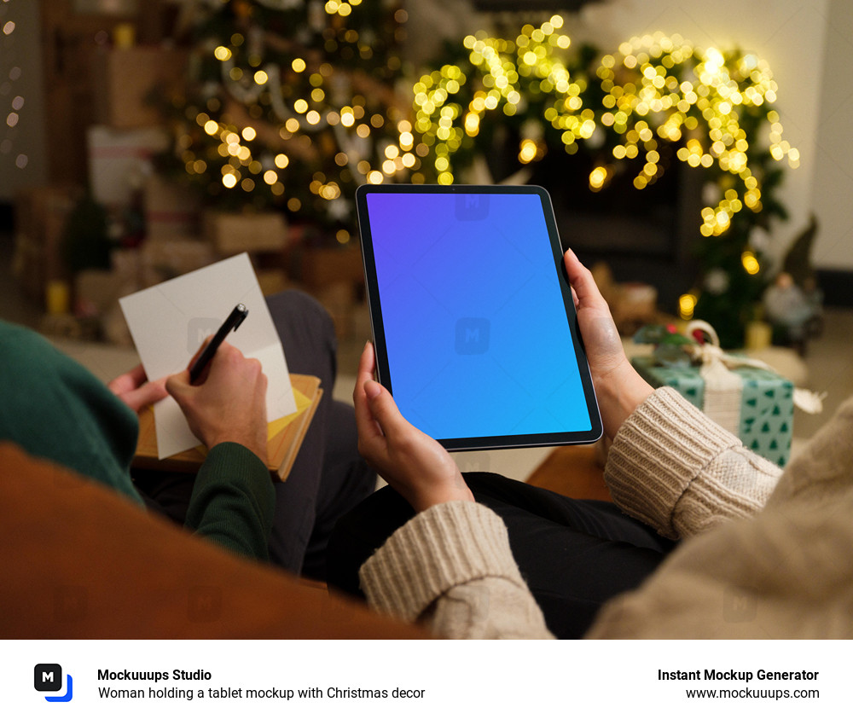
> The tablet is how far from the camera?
approx. 84.8 centimetres
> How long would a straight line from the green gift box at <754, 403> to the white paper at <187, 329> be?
approx. 70.3 centimetres
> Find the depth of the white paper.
approx. 94.2 centimetres
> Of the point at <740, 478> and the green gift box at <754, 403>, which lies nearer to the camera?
the point at <740, 478>
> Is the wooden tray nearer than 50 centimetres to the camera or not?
no
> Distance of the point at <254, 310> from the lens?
approx. 96.4 centimetres
